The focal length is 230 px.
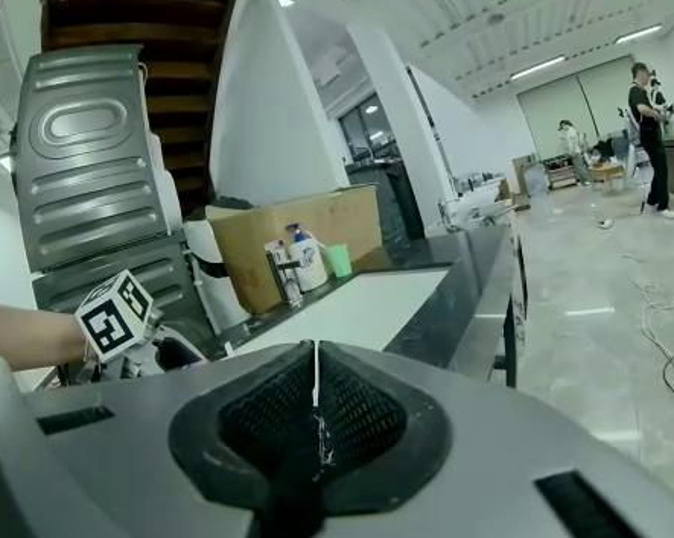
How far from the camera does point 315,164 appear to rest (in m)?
1.16

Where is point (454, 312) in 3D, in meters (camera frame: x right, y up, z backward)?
(0.169, -0.066, -0.320)

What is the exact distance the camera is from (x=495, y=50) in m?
2.38

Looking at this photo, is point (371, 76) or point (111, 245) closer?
point (111, 245)

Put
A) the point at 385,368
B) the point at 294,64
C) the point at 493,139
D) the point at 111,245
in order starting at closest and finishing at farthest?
the point at 385,368 < the point at 111,245 < the point at 294,64 < the point at 493,139

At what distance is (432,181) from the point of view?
1.59m

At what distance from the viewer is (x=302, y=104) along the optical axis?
3.427 ft

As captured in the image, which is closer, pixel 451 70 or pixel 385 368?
pixel 385 368

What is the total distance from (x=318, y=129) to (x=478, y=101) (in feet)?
19.05

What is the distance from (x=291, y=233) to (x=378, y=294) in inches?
12.31

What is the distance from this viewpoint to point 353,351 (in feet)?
0.34

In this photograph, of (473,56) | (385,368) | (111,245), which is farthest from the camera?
(473,56)

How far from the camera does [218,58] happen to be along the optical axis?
112.5cm

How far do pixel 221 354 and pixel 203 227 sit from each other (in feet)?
3.23

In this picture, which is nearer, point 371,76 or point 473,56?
point 371,76

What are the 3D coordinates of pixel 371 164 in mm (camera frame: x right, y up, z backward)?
(260, 732, -1512)

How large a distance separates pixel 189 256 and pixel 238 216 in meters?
0.23

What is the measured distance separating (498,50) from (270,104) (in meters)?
4.27

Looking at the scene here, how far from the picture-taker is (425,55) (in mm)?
2392

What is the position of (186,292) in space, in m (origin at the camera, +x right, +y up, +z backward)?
(-0.502, -0.095, -0.685)

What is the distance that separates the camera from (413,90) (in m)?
1.48

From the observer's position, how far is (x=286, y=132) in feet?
3.92

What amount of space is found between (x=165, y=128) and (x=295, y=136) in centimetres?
127.9
